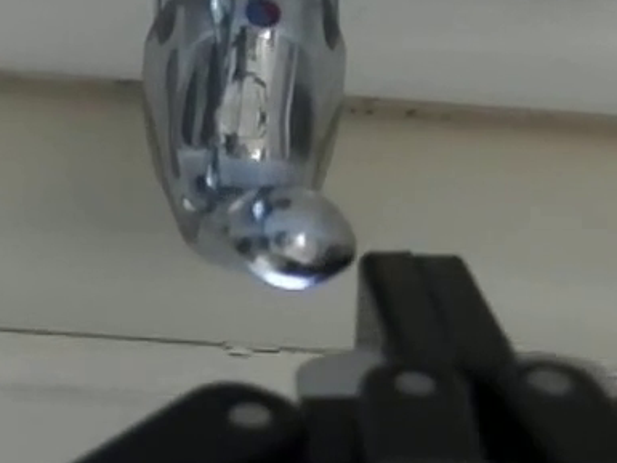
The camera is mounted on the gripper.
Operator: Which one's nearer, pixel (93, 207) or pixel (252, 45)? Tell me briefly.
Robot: Closer: pixel (252, 45)
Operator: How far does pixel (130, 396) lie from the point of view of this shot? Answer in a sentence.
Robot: I'd say 35.6cm.
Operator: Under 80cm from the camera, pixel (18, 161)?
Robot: Yes.
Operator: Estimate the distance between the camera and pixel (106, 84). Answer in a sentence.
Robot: Its depth is about 40.0cm.
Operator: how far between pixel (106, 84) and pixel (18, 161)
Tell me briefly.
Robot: Roughly 4.2cm in a straight line.
